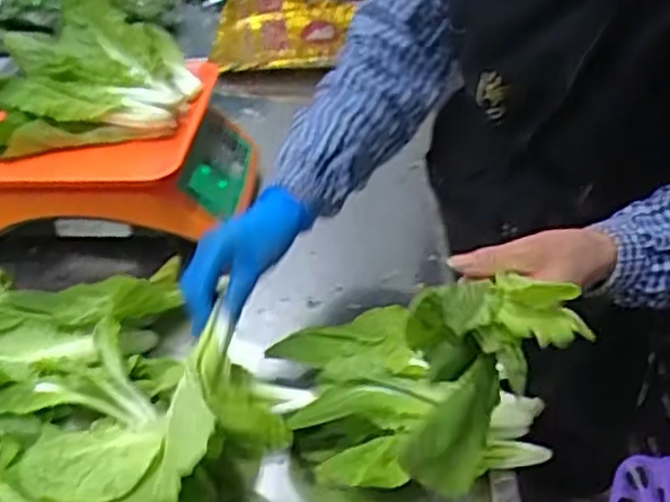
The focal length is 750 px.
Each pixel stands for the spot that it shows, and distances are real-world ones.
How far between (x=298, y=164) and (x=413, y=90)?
0.14 metres

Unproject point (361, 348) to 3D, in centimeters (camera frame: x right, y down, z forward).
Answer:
(2.3, 8.5, 65.9)

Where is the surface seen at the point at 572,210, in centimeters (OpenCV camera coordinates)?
(21.4, -3.7, 68.1)

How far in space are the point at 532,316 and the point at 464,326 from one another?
0.05 metres

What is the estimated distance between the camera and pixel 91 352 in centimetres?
65.0

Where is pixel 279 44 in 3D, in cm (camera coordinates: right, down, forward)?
(-9.0, -33.4, 121.8)

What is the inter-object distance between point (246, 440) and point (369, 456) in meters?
0.09

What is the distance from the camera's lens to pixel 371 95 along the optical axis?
71.8cm

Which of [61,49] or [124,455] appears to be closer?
[124,455]

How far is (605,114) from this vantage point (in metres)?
0.59

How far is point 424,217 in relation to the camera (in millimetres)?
865

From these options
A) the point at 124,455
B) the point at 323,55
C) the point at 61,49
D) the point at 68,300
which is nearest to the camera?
the point at 124,455

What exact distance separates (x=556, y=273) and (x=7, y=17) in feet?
3.35

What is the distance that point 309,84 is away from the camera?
1.19 metres

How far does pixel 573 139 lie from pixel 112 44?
19.61 inches

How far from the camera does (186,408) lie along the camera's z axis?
0.54 meters

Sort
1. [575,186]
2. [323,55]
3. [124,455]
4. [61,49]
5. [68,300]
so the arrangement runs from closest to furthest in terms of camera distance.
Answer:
[124,455] → [575,186] → [68,300] → [61,49] → [323,55]

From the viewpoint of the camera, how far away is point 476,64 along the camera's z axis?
0.71 metres

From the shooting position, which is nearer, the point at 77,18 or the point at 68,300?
the point at 68,300

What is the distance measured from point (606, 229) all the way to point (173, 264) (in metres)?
0.45

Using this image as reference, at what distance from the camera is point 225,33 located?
4.031ft

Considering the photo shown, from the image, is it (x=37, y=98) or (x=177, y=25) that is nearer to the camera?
(x=37, y=98)

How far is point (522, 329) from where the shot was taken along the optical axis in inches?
16.72
